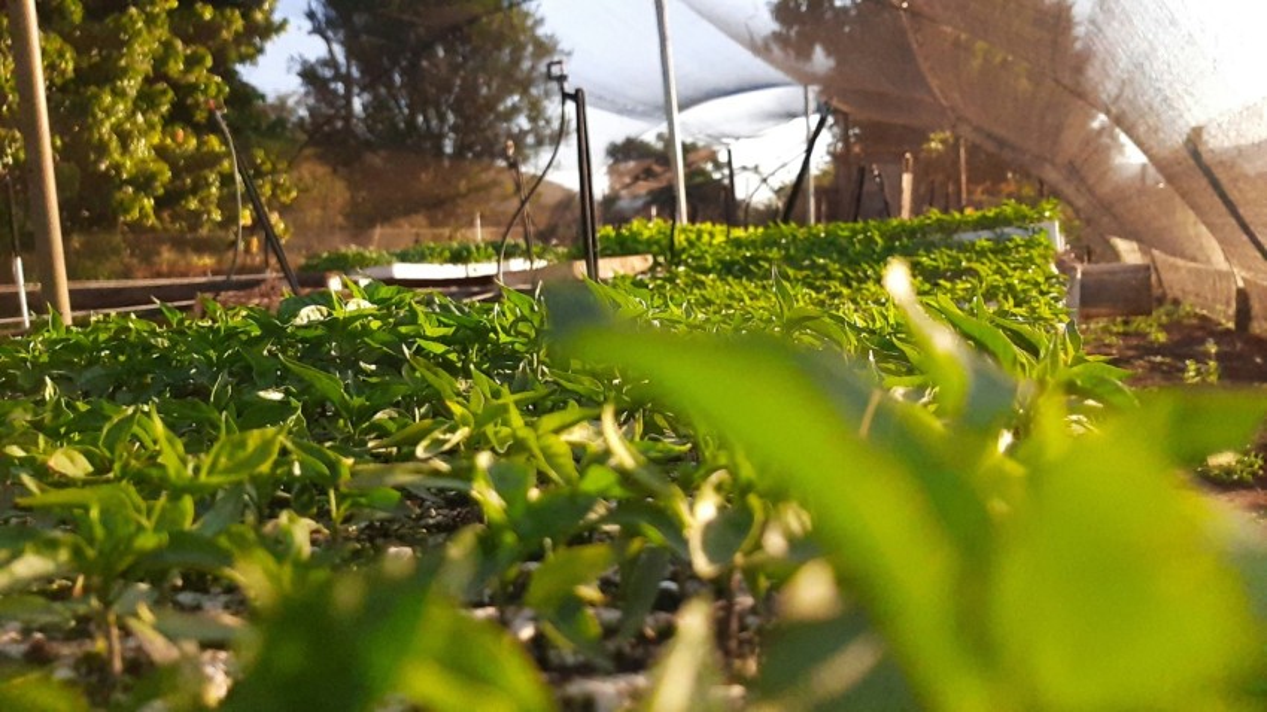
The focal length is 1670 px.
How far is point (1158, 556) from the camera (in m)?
1.771
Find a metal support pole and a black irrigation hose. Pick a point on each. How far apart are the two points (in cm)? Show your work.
Metal support pole: pixel (586, 185), depth: about 449.2 cm
Black irrigation hose: pixel (534, 185), depth: about 465.1 cm
Offset across the image: about 15.1 cm
Depth offset = 465.1 - 449.2 = 15.9 cm
Distance = sqrt(offset across the image^2 + depth offset^2) = sqrt(15.1^2 + 15.9^2) = 21.9 cm
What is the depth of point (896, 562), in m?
1.806
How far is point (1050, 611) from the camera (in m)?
1.782
